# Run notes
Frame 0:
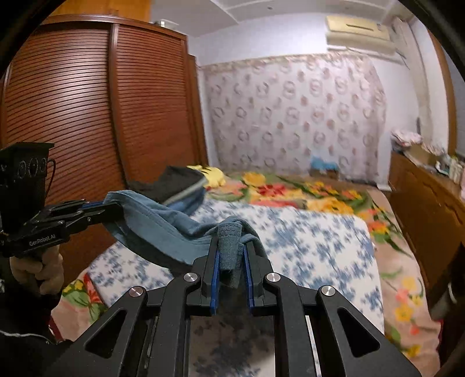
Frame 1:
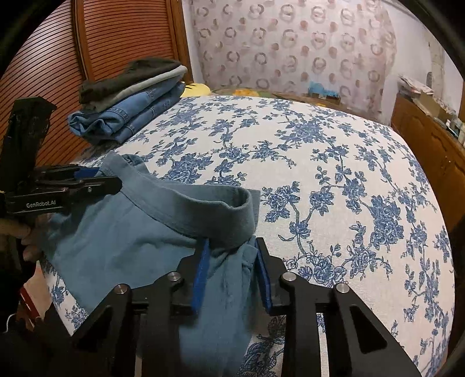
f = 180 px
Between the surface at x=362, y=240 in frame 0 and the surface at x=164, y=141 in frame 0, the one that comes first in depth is the surface at x=362, y=240 in frame 0.
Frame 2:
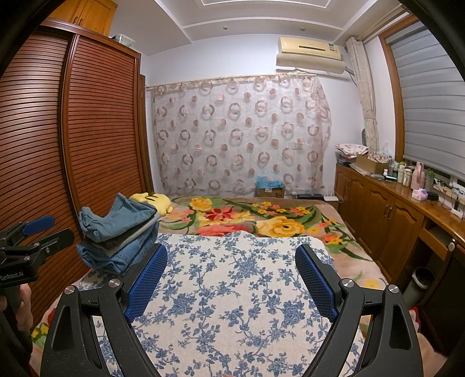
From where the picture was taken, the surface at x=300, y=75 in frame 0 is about 1635 mm away.
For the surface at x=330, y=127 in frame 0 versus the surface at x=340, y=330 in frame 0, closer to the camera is the surface at x=340, y=330 in frame 0.
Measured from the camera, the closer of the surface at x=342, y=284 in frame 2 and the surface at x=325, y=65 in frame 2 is the surface at x=342, y=284 in frame 2.
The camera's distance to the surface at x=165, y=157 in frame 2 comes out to 2346 mm.
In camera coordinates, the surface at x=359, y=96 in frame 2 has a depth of 1506 mm.
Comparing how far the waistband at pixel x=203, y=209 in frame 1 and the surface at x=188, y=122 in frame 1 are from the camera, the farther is the surface at x=188, y=122 in frame 1.
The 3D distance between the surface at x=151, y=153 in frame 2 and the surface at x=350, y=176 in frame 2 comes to 2551 mm.
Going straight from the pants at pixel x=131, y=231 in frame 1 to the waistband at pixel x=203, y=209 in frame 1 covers 72 mm.
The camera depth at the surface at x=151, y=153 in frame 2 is 2335 mm.
